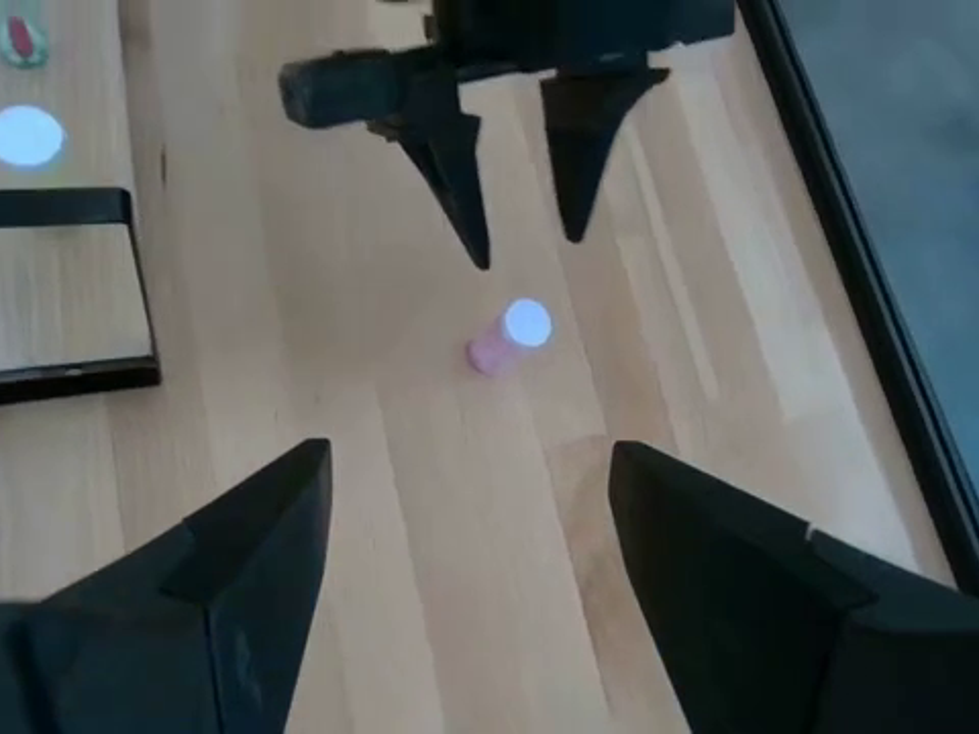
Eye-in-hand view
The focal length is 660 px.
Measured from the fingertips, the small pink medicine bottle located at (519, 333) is 10 inches away.
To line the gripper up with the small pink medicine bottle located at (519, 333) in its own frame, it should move 2 inches right and 2 inches down.
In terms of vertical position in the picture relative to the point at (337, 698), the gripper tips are further up.
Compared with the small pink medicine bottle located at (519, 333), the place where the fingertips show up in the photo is lower.
